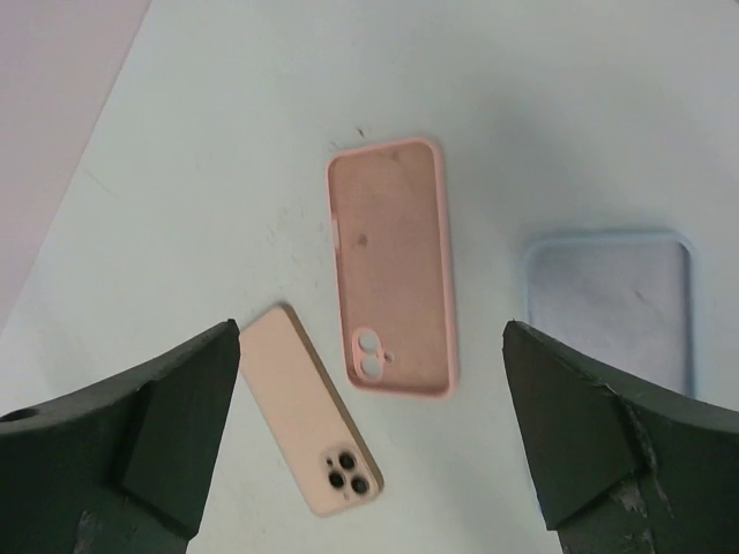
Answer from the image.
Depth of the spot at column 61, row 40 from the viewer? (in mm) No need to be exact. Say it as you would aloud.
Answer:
three hundred sixty-seven millimetres
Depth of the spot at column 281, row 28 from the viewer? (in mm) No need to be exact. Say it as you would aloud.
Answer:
three hundred twelve millimetres
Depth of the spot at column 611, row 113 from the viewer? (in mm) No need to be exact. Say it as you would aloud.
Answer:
two hundred nineteen millimetres
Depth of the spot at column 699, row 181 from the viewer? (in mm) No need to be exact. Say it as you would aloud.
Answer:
two hundred six millimetres
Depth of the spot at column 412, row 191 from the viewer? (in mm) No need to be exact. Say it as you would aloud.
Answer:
two hundred seventy-eight millimetres
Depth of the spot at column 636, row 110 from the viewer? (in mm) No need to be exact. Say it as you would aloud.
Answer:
two hundred fourteen millimetres
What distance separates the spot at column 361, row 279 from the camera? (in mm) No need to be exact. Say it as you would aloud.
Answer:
three hundred six millimetres
